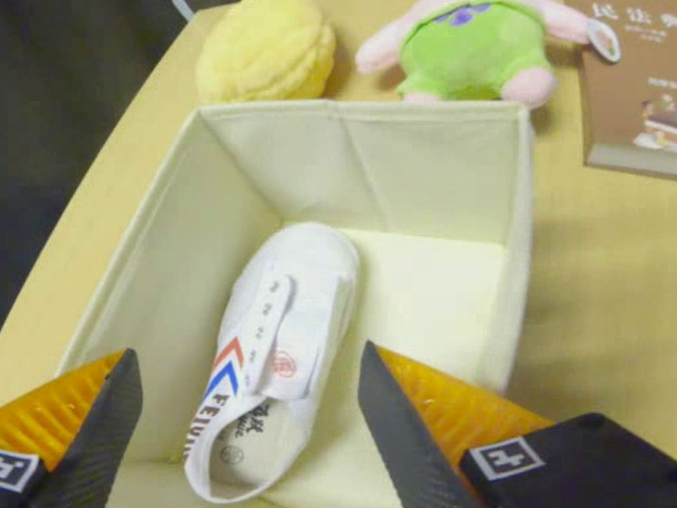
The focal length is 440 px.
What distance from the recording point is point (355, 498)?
265 mm

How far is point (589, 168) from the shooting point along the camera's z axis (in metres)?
0.321

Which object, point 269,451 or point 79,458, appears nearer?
point 79,458

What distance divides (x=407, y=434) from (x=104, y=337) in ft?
0.556

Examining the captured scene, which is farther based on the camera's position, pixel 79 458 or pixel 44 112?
pixel 44 112

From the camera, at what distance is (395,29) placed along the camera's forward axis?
14.19 inches

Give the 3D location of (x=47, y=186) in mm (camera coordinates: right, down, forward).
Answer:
(-507, -122, 635)

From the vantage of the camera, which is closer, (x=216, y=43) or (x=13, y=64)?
(x=216, y=43)

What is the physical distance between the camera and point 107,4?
0.610m

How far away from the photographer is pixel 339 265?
294 mm

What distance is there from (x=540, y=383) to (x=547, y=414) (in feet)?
0.091

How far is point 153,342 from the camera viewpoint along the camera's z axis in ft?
0.800

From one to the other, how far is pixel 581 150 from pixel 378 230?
0.649 ft

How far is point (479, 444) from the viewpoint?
94 millimetres

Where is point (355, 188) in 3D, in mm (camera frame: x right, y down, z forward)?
(12, -49, 287)

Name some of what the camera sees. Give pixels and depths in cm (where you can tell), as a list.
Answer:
- open storage box (508, 229)
- yellow worktop (655, 282)
- yellow plush (266, 45): 38.4 cm

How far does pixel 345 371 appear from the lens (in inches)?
12.46
